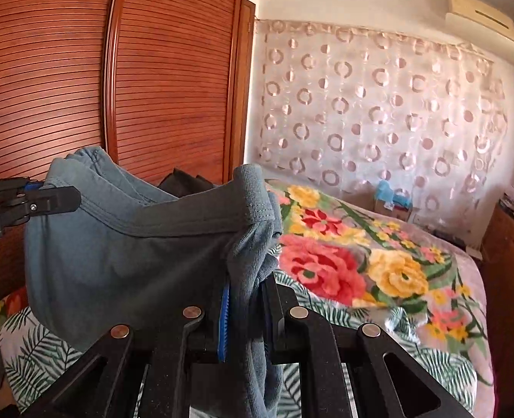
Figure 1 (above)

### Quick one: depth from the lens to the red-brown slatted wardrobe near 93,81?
approximately 0.60 m

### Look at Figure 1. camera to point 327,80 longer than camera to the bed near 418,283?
yep

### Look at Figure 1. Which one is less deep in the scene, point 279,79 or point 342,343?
point 342,343

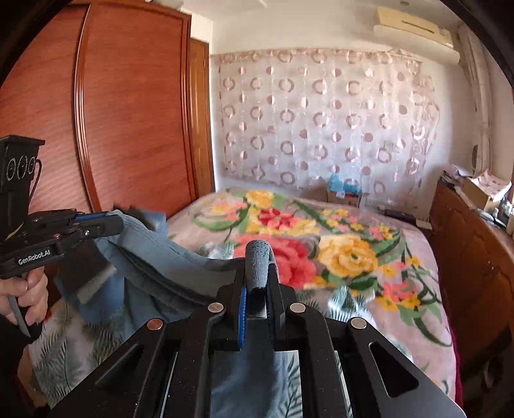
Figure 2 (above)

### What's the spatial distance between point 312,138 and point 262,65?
approximately 0.91 m

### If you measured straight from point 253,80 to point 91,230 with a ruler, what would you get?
approximately 2.18 m

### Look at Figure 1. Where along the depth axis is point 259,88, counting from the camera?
approximately 2.21 m

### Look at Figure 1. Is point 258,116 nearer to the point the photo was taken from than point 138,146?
nope

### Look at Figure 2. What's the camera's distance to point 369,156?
approximately 1.70 m

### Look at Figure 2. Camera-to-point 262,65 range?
approximately 1.63 m

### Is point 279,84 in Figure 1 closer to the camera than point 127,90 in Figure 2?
nope

